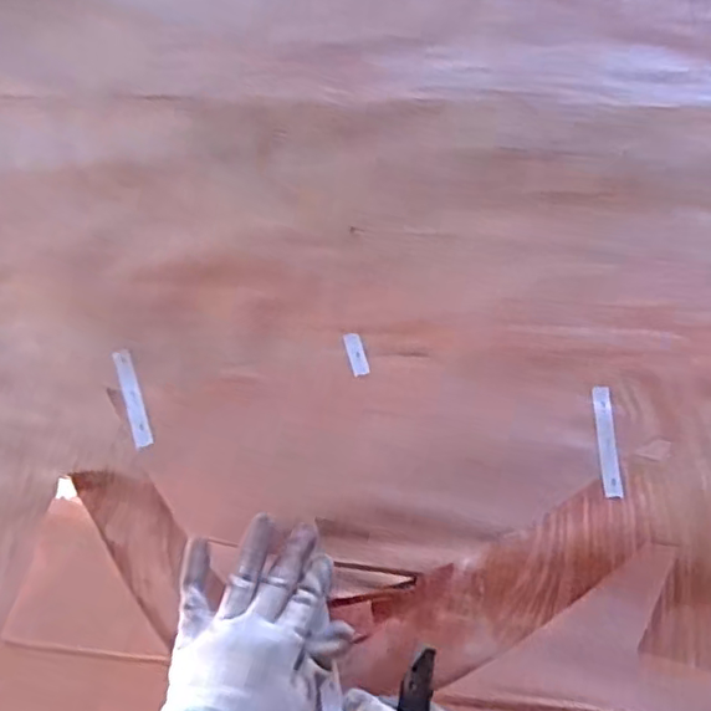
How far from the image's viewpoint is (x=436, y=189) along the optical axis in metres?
0.67

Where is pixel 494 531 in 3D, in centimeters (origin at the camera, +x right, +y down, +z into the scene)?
(10.1, 12.8, 51.8)

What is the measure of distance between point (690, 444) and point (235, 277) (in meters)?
0.40

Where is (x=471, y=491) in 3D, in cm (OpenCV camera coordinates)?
(8.7, 10.2, 53.2)

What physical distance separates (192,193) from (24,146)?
0.19m

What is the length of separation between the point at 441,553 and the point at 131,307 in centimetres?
33.8

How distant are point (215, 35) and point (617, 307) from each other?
1.776 feet

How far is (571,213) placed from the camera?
0.66m

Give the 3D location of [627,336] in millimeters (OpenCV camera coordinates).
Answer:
(228, -16, 597)

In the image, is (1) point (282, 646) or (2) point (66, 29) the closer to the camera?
(1) point (282, 646)

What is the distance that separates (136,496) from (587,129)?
555mm

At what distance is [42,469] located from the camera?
1.785 feet

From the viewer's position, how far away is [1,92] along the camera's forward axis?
769 mm

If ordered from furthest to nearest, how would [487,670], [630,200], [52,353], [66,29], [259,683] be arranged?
[66,29], [630,200], [52,353], [487,670], [259,683]

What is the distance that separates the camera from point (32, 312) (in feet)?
2.02

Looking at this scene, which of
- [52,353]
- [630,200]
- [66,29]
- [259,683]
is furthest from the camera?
[66,29]

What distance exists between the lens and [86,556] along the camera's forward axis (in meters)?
0.52

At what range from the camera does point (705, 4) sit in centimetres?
81.4

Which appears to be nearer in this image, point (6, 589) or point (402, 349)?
point (6, 589)

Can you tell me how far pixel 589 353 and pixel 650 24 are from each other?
442 mm

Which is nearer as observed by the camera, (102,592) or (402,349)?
(102,592)

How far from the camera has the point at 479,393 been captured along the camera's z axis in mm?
568

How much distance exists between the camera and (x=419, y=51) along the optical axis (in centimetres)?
78.8
